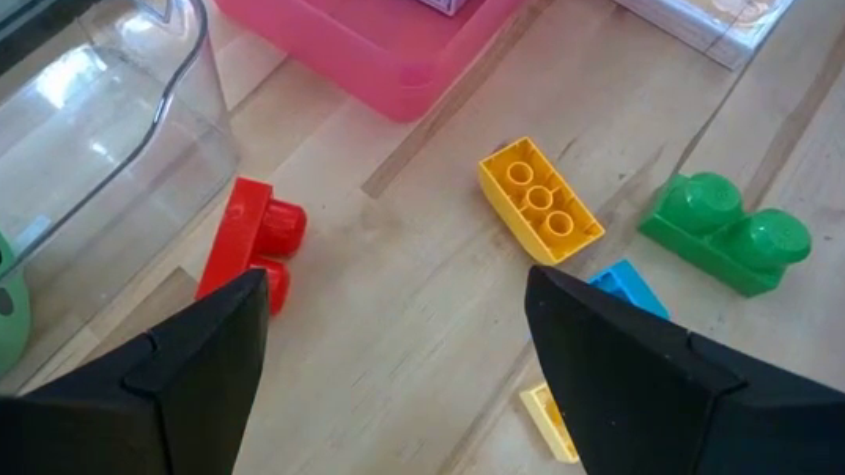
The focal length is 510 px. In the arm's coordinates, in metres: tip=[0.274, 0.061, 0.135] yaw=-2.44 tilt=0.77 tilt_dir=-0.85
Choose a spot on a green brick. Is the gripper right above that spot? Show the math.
Green brick: at (724, 230)
Going straight down, the gripper lands at: (383, 365)
Offset right in the picture ≈ 0.167 m
Offset up in the picture ≈ 0.058 m
Picture right, in the arm's axes = (cos(yaw), sin(yaw)) = (cos(-2.44), sin(-2.44)) = (-0.764, -0.645)
Picture up, in the arm's axes = (-sin(yaw), cos(yaw)) = (0.645, -0.764)
Move = offset right * picture right + offset up * picture up = 0.167 * (-0.764, -0.645) + 0.058 * (0.645, -0.764) = (-0.090, -0.152) m
New position = tip + move = (0.274, 0.061) + (-0.090, -0.152) = (0.184, -0.091) m
Distance to move = sqrt((-0.090)^2 + (-0.152)^2) = 0.177 m
Lined up (within 0.02 m)? 0.177 >= 0.02, so no
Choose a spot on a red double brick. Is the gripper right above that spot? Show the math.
Red double brick: at (247, 238)
Going straight down, the gripper lands at: (383, 365)
Offset right in the picture ≈ -0.064 m
Offset up in the picture ≈ 0.054 m
Picture right, in the arm's axes = (cos(yaw), sin(yaw)) = (cos(-2.44), sin(-2.44)) = (-0.764, -0.645)
Picture up, in the arm's axes = (-sin(yaw), cos(yaw)) = (0.645, -0.764)
Move = offset right * picture right + offset up * picture up = -0.064 * (-0.764, -0.645) + 0.054 * (0.645, -0.764) = (0.084, 0.000) m
New position = tip + move = (0.274, 0.061) + (0.084, 0.000) = (0.358, 0.061) m
Distance to move = sqrt(0.084^2 + 0.000^2) = 0.084 m
Lined up (within 0.02 m)? 0.084 >= 0.02, so no
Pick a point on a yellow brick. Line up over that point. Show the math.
Yellow brick: at (540, 200)
Going straight down, the gripper lands at: (383, 365)
Offset right in the picture ≈ 0.082 m
Offset up in the picture ≈ 0.079 m
Picture right, in the arm's axes = (cos(yaw), sin(yaw)) = (cos(-2.44), sin(-2.44)) = (-0.764, -0.645)
Picture up, in the arm's axes = (-sin(yaw), cos(yaw)) = (0.645, -0.764)
Move = offset right * picture right + offset up * picture up = 0.082 * (-0.764, -0.645) + 0.079 * (0.645, -0.764) = (-0.012, -0.113) m
New position = tip + move = (0.274, 0.061) + (-0.012, -0.113) = (0.262, -0.052) m
Distance to move = sqrt((-0.012)^2 + (-0.113)^2) = 0.114 m
Lined up to begin with (within 0.02 m)? 0.114 >= 0.02, so no
